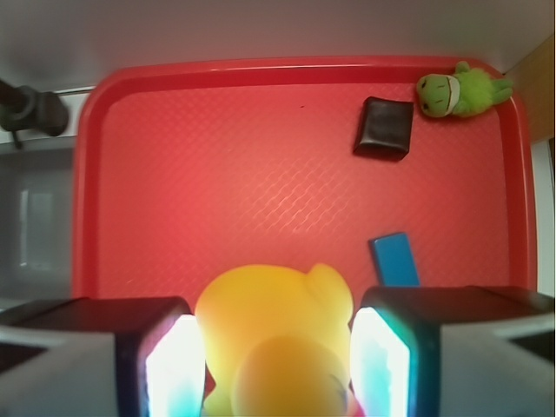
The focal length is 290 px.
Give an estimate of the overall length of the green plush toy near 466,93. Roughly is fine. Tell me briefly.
6 centimetres.
